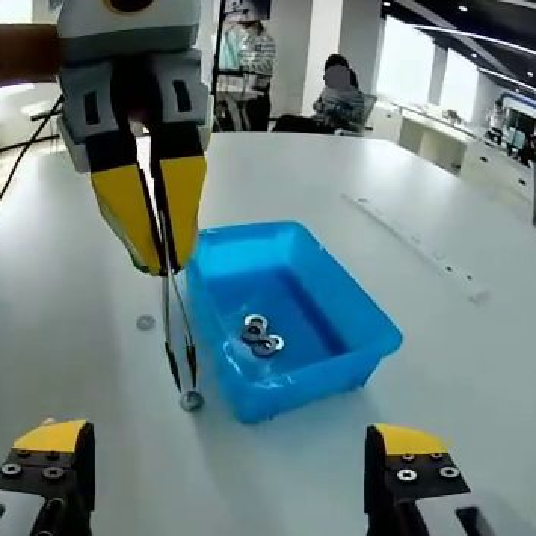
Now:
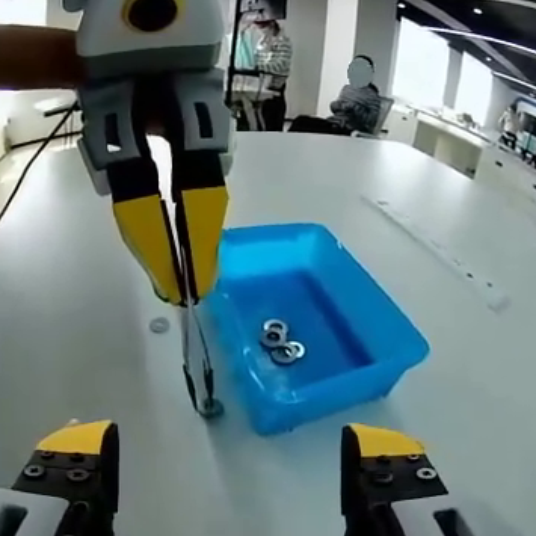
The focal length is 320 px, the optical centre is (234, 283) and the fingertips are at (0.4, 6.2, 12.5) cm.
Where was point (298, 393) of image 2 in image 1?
[277, 382]
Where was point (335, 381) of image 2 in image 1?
[313, 369]
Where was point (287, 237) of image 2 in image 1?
[267, 236]
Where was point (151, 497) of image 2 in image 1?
[137, 488]
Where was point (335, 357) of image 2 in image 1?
[314, 347]
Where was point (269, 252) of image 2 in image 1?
[249, 251]
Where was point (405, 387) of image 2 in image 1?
[382, 375]
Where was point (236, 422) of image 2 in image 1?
[218, 412]
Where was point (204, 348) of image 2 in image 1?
[186, 326]
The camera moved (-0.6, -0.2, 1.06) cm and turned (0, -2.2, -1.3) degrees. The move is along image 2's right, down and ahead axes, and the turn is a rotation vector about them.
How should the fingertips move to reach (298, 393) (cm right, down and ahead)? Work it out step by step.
Same point in image 1: (277, 382)
Lens distortion: too large to triangulate
Depth by eye ≈ 15.1 cm
Right of the camera ≈ 3.2 cm
Down from the camera ≈ 5.5 cm
Offset = (right, down, depth) - fingertips = (3.2, 5.5, 15.1) - (0.4, 6.2, 12.5) = (2.8, -0.7, 2.6) cm
Between the fingers? no
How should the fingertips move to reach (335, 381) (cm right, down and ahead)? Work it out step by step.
Same point in image 1: (313, 369)
Lens distortion: too large to triangulate
Depth by eye ≈ 15.8 cm
Right of the camera ≈ 5.4 cm
Down from the camera ≈ 5.2 cm
Offset = (right, down, depth) - fingertips = (5.4, 5.2, 15.8) - (0.4, 6.2, 12.5) = (5.0, -1.0, 3.3) cm
Between the fingers? no
